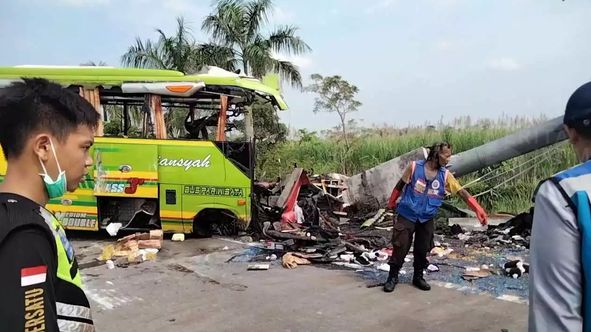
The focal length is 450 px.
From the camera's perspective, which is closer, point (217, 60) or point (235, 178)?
point (235, 178)

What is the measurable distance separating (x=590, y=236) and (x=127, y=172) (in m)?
7.59

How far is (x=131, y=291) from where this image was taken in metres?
5.53

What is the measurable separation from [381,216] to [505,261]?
3268mm

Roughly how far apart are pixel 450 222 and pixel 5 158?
9.20 m

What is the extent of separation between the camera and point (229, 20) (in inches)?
602

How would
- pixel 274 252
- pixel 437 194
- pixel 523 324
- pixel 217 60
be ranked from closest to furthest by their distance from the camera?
pixel 523 324 < pixel 437 194 < pixel 274 252 < pixel 217 60

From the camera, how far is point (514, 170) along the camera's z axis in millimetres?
11883

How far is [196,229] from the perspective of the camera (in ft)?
27.8

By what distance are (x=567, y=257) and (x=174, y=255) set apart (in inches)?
258

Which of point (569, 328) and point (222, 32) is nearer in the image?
point (569, 328)

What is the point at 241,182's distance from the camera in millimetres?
7938

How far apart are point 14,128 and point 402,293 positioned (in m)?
4.84

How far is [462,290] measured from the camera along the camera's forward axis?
217 inches

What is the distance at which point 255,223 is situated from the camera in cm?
860

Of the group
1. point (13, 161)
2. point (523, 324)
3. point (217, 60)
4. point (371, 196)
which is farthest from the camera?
point (217, 60)

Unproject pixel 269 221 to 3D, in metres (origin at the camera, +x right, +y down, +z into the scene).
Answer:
(-0.52, 1.10, 9.00)

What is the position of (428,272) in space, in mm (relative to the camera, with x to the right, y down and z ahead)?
(1860, 1492, 6315)

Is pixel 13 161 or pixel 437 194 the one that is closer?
pixel 13 161

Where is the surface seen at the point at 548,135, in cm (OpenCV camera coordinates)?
(548, -67, 980)

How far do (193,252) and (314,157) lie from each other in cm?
1092

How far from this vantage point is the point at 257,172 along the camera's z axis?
14407 mm

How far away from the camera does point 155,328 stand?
4.39m
